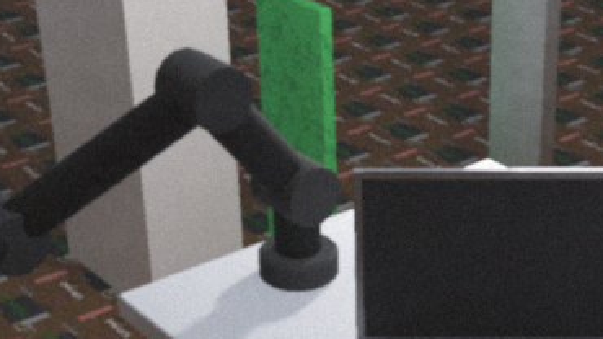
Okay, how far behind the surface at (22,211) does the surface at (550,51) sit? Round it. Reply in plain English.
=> Something like 1.4 m.
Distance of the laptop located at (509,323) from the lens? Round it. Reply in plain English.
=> Close to 1.4 m.
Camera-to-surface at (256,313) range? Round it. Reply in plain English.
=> I'd say 1.5 m.
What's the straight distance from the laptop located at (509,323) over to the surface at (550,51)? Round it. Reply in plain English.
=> I get 1.6 m.
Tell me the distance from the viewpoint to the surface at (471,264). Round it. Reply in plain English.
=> Maybe 1.4 m.
